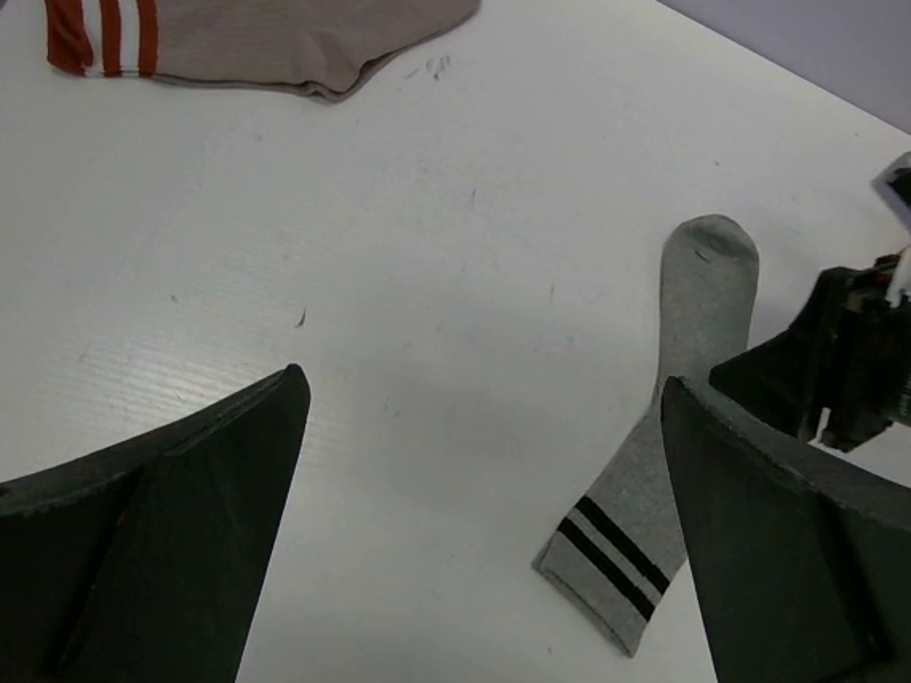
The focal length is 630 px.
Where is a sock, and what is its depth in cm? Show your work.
Pixel: (312, 35)
Edges: (49, 47), (479, 2)
Apparent span = sqrt((479 - 49)^2 + (47 - 2)^2) = 432 px
Actual span ≈ 28.4 cm
Distance = focal length * actual span / apparent span = 630 * 28.4 / 432 = 41.4 cm
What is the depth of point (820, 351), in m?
0.324
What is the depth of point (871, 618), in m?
0.063
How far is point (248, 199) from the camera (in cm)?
37.9
